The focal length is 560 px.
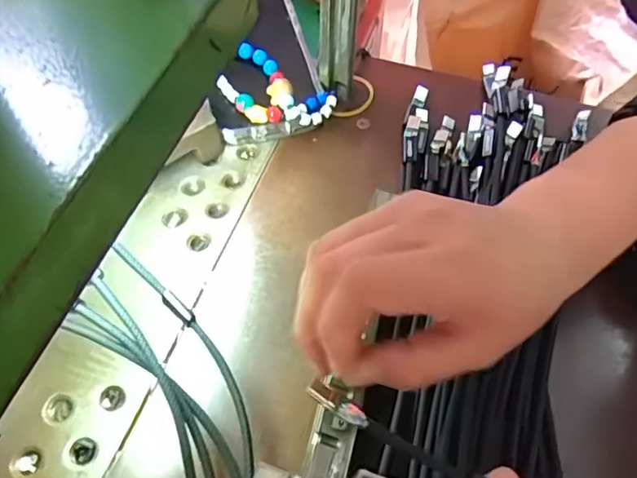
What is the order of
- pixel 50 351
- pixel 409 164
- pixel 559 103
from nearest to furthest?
pixel 50 351
pixel 409 164
pixel 559 103

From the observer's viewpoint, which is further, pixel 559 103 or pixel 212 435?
pixel 559 103

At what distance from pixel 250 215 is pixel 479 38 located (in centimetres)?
72.0

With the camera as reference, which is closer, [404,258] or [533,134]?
[404,258]

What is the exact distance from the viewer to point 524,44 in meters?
0.936

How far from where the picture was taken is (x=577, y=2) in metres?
0.818

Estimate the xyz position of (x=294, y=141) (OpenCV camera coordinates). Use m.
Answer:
(-0.016, -0.063, 0.361)

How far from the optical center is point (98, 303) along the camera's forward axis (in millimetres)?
251

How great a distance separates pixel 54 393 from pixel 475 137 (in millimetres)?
275

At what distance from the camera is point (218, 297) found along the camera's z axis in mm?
297

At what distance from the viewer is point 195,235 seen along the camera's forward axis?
32.2 cm

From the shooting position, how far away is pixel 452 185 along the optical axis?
0.331 m

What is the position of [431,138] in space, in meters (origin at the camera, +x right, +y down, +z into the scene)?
(0.070, -0.063, 0.349)

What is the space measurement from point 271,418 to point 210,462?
0.118ft

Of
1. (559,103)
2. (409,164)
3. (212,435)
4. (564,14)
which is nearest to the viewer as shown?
(212,435)

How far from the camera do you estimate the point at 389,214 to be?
0.220m

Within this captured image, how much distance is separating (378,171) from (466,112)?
8.1cm

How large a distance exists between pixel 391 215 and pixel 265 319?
0.340 ft

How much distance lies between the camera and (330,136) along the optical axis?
364 mm

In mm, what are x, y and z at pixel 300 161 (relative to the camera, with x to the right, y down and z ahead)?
(-11, -49, 351)

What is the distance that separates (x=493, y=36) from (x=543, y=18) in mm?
80

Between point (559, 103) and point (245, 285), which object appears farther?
point (559, 103)

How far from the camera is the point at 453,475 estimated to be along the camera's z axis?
188 millimetres
